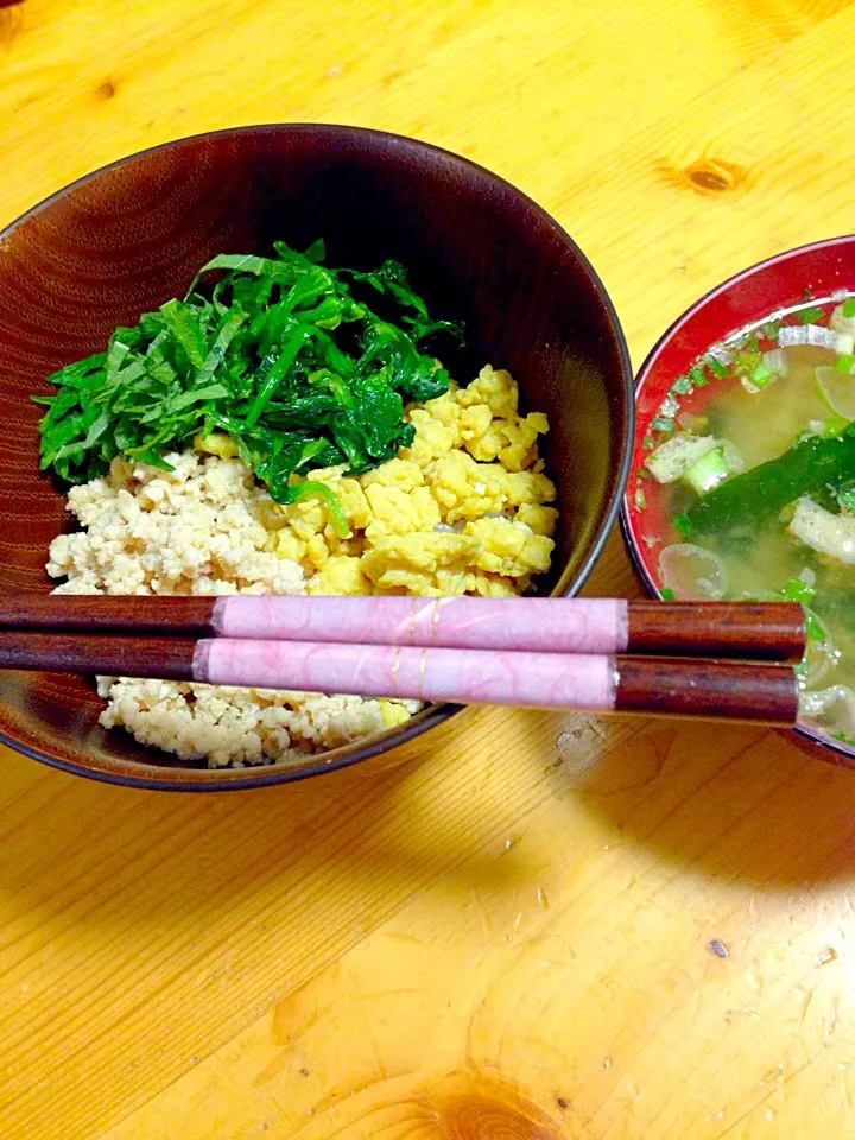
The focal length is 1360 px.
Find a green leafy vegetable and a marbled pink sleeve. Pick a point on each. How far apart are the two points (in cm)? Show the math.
Green leafy vegetable: pixel (254, 374), depth ≈ 28.8 cm
Marbled pink sleeve: pixel (411, 673), depth ≈ 21.6 cm
Difference in the image plane ≈ 6.7 cm
Depth difference = 28.8 - 21.6 = 7.2 cm
Straight-line distance = sqrt(difference in the image plane^2 + depth difference^2) = sqrt(6.7^2 + 7.2^2) = 9.8 cm
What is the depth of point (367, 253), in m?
0.30
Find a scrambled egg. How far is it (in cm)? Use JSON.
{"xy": [436, 506], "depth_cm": 28.1}
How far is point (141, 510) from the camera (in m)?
0.28
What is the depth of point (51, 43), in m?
0.37
